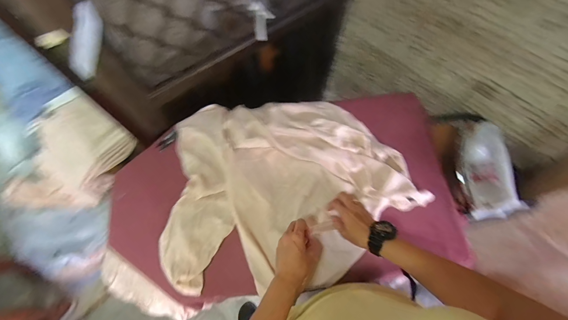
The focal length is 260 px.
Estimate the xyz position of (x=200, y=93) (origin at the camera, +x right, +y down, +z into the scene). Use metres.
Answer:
(-0.247, -0.196, 0.770)

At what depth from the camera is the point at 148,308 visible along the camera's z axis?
2.818ft

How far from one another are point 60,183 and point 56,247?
0.273 metres

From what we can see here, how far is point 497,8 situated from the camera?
1.812ft

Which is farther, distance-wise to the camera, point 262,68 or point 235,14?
point 262,68

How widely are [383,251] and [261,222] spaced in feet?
0.918

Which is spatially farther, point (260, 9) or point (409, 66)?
point (409, 66)

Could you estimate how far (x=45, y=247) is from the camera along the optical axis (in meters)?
1.093

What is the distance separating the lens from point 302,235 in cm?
51.8

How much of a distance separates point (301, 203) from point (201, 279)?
28.9 centimetres

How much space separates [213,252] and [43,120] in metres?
1.024

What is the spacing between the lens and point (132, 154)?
108.1 cm

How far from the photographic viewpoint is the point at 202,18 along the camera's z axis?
2.188 ft

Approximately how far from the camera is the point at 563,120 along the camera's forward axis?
0.601m

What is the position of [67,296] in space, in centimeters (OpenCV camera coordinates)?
(-103.2, 65.1, 124.5)

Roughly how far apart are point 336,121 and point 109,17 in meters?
0.540

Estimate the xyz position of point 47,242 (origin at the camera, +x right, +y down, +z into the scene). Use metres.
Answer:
(-0.988, 0.346, 1.091)

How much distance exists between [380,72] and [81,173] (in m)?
1.253

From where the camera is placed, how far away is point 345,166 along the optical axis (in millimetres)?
660

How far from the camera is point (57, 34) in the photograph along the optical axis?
400mm

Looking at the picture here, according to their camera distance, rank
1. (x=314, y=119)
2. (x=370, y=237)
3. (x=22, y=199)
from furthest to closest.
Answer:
(x=22, y=199) → (x=314, y=119) → (x=370, y=237)

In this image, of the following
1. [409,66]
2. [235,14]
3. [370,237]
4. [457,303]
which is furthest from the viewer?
[409,66]

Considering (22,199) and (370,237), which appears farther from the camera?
(22,199)
